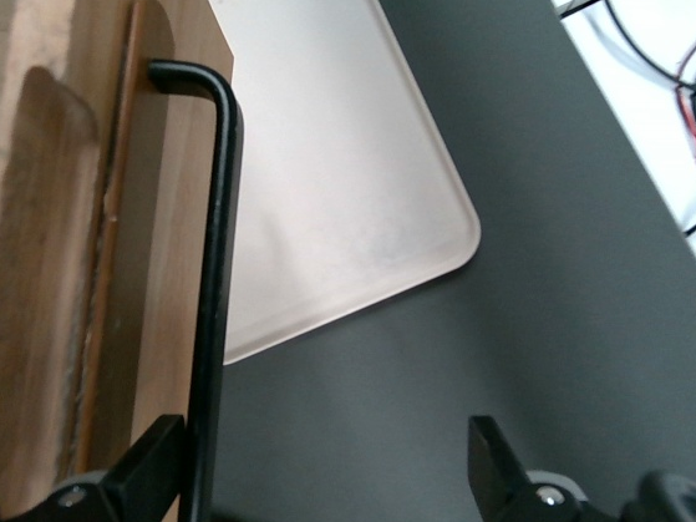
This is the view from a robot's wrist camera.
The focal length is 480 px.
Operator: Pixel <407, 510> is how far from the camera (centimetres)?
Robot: 39.2 centimetres
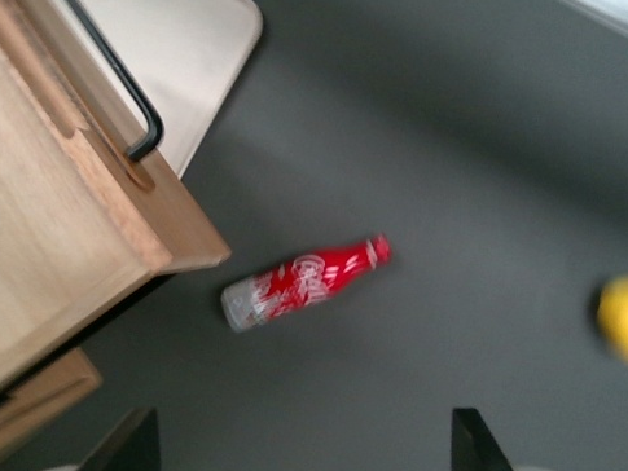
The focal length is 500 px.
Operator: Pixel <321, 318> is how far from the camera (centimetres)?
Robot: 57.3 centimetres
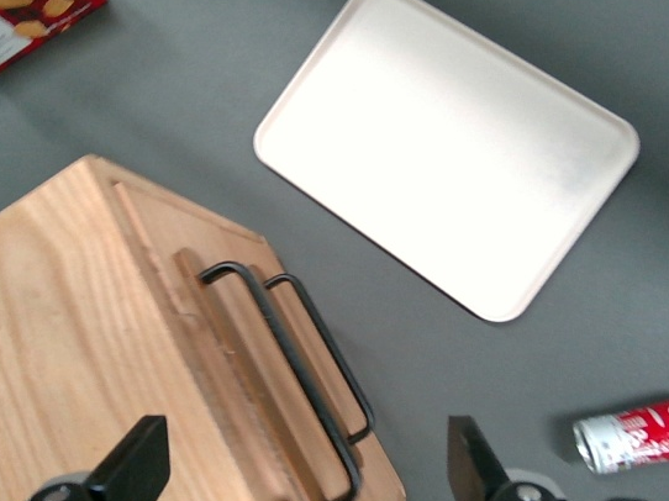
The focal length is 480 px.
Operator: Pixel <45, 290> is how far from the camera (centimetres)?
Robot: 28.1 centimetres
